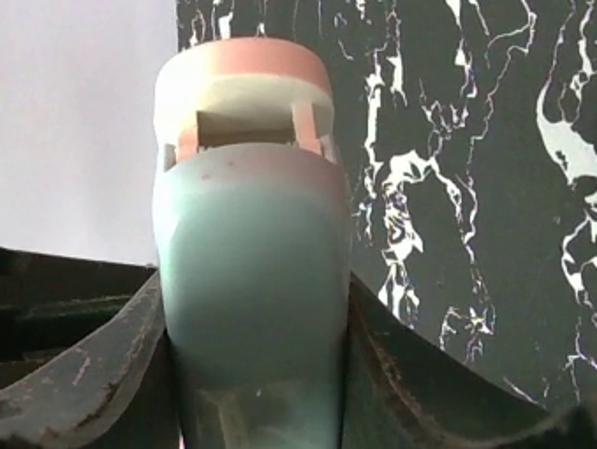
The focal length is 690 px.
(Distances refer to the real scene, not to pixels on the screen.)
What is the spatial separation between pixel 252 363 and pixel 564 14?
0.16 meters

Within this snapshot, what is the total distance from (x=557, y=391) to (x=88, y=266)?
0.552 ft

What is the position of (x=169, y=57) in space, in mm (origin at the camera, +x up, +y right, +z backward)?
(124, -95, -502)

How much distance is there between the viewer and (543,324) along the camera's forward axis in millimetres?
248

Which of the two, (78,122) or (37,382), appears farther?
(78,122)

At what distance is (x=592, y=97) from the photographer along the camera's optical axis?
0.21 m

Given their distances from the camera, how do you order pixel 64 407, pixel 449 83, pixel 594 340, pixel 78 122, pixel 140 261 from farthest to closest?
pixel 140 261
pixel 78 122
pixel 449 83
pixel 594 340
pixel 64 407

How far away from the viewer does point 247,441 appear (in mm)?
120

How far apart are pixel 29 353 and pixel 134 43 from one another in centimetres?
34.4

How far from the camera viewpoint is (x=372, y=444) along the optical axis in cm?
9.4

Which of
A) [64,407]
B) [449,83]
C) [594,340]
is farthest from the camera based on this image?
[449,83]

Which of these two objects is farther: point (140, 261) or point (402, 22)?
point (140, 261)

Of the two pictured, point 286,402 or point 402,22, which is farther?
point 402,22

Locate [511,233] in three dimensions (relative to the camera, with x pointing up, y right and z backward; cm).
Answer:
(-0.3, 7.7, -25.2)

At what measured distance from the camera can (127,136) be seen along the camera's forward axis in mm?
509

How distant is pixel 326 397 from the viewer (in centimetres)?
11.6

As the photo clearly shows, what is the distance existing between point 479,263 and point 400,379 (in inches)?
7.45

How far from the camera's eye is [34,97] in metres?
0.47

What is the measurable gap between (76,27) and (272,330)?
0.42m

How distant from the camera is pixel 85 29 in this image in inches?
18.42

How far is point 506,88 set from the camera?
24.1 cm

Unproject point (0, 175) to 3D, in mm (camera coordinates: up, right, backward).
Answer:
(35, -209, -473)
